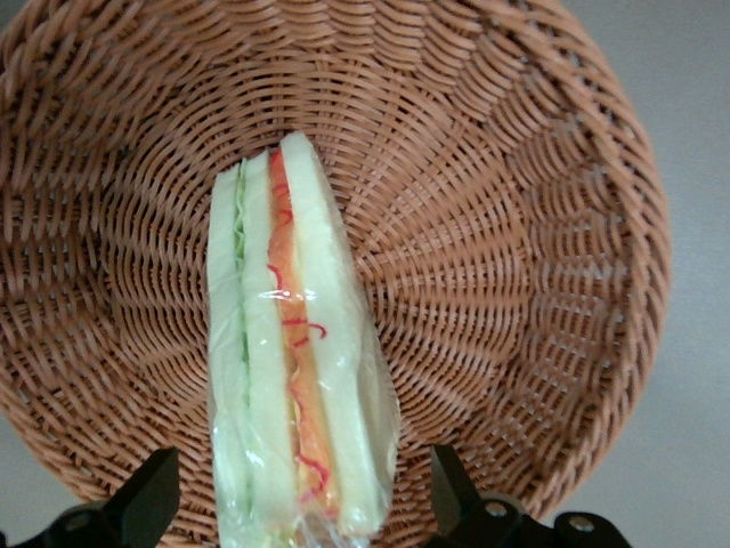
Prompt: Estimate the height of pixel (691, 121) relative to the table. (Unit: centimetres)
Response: around 0.0 cm

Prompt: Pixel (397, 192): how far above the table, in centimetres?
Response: around 1.8 cm

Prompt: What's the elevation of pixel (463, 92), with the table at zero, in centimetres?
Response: around 2.4 cm

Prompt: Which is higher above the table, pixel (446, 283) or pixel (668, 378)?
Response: pixel (446, 283)

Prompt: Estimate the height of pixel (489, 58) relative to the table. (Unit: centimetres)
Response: around 4.3 cm

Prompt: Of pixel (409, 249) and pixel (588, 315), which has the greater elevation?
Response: pixel (588, 315)

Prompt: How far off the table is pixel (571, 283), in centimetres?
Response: around 3.3 cm

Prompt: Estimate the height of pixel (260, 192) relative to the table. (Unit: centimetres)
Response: around 5.7 cm

